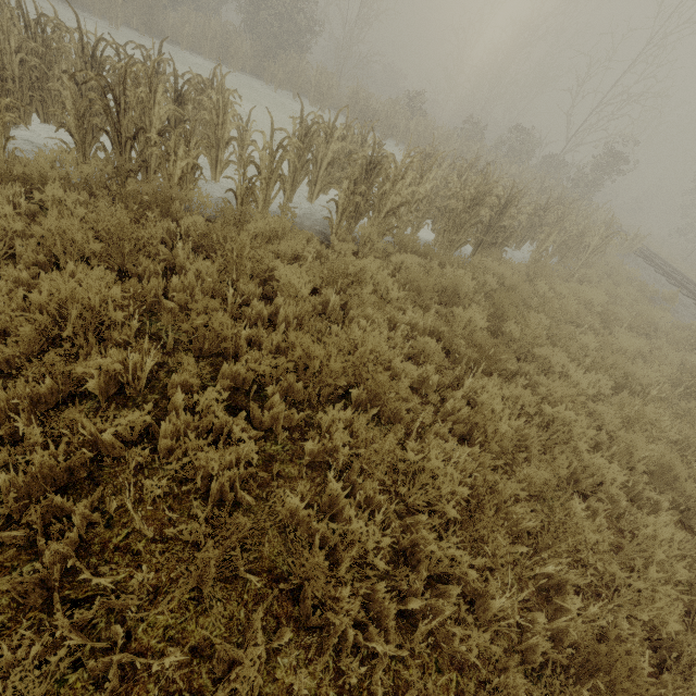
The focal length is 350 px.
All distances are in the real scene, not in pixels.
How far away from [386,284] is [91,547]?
14.6 ft

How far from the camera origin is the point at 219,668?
6.50 feet

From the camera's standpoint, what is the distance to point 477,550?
9.63ft

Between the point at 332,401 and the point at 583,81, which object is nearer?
the point at 332,401

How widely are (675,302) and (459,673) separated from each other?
563 inches

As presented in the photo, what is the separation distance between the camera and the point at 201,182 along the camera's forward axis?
7.19 m

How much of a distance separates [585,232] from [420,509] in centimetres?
1189

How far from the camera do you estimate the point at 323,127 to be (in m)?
6.96

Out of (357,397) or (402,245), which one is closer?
(357,397)

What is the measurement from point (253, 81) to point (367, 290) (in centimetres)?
2010

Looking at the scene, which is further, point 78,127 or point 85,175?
point 78,127

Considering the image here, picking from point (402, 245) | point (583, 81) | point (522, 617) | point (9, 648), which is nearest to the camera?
point (9, 648)

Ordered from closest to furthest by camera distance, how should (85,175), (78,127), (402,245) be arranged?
1. (85,175)
2. (78,127)
3. (402,245)

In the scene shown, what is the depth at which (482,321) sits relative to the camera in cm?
537

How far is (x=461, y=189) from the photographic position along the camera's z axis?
8.27 m

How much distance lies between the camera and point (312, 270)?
214 inches

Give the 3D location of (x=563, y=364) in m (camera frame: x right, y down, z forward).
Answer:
(3.74, 0.29, 6.02)

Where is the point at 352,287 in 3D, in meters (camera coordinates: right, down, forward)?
(0.08, -0.94, 5.40)

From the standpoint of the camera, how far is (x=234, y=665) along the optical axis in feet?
6.53

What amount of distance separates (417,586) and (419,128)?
69.1ft

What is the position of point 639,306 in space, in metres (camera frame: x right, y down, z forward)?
(8.28, -1.19, 9.87)

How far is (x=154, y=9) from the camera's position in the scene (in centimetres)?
1647

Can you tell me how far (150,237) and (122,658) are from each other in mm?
4238
